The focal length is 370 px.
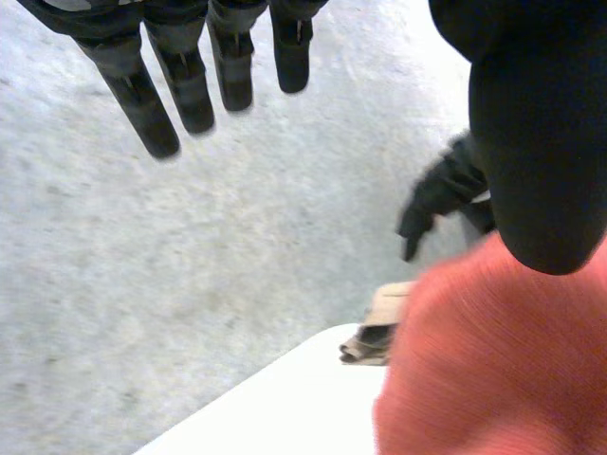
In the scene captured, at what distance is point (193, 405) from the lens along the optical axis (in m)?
0.604

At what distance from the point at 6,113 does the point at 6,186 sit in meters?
0.113

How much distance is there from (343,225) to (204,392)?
550 mm

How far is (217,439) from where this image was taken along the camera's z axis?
46.7 cm

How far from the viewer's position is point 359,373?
506 millimetres

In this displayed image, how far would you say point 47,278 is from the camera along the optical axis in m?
0.515

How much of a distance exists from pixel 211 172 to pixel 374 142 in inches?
25.90

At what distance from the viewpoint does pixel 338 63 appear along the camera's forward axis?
1.207 meters

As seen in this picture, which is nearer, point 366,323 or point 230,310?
point 366,323

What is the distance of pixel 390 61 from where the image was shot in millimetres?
1486

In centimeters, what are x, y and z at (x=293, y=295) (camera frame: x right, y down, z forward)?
(-2.4, 14.2, 81.8)

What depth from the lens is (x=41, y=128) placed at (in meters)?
0.560

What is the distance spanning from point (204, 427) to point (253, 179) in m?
0.495

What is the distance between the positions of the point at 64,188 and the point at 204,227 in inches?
9.31

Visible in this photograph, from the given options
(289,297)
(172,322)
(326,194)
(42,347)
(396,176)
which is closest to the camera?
(42,347)

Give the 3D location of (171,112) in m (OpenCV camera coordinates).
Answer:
(-0.260, -0.231, 0.723)

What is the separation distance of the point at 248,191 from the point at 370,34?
992mm

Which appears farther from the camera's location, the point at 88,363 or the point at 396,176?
the point at 396,176

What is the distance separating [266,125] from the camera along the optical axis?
90.3cm

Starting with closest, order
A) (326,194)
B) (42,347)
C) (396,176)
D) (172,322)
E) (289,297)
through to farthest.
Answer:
(42,347) < (172,322) < (289,297) < (326,194) < (396,176)

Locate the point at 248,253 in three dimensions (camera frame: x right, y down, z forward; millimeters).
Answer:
(-115, 47, 763)

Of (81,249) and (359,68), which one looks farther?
(359,68)

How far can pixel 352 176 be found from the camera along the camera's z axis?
1.091 metres
